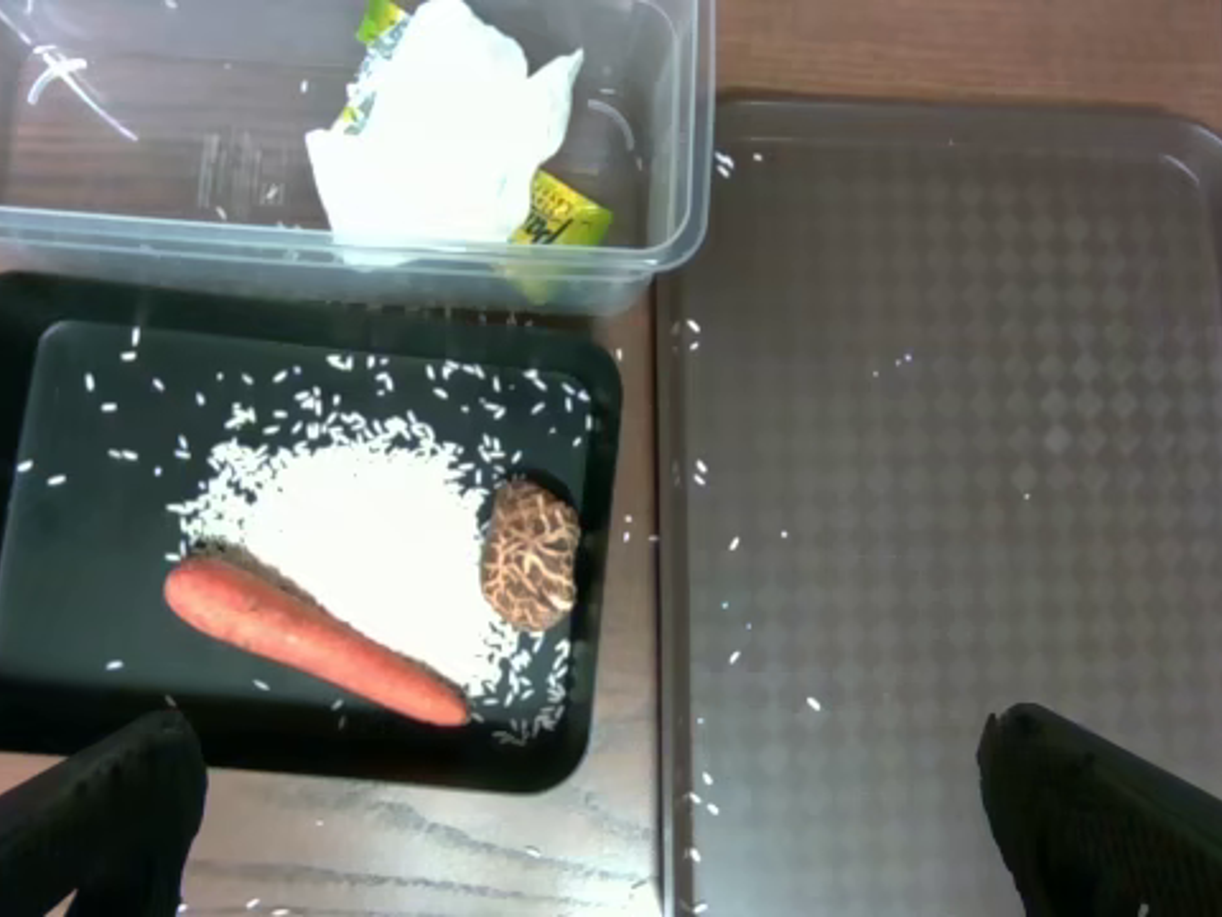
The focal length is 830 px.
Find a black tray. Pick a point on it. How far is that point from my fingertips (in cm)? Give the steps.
Where the fingertips would meet: at (585, 751), depth ~ 9.5 cm
Black tray: at (31, 599), depth ~ 35.2 cm
Forward = object depth - fingertip depth = 35.2 - 9.5 = 25.7 cm
Right of the fingertips ~ -24.1 cm
Down from the fingertips ~ 2.7 cm
Total distance = sqrt(forward**2 + right**2 + down**2) = sqrt(25.7**2 + (-24.1)**2 + 2.7**2) = 35.3 cm
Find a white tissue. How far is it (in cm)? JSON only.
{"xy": [426, 177], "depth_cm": 34.1}
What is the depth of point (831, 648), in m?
0.373
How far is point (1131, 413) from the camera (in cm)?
39.5
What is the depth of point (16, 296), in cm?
34.4
